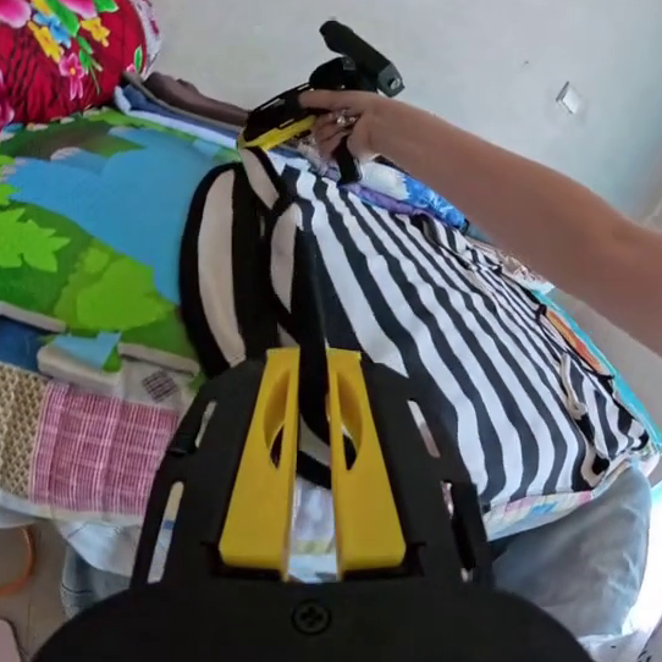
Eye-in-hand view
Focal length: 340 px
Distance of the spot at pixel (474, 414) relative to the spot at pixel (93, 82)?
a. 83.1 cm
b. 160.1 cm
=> a
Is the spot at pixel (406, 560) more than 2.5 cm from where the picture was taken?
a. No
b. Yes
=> b
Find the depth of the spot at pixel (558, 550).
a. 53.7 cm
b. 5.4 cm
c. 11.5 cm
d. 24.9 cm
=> a
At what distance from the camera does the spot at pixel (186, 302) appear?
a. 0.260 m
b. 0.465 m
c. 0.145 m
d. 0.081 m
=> a
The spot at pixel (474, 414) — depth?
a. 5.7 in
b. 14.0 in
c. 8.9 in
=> b
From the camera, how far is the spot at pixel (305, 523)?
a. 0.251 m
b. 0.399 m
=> a
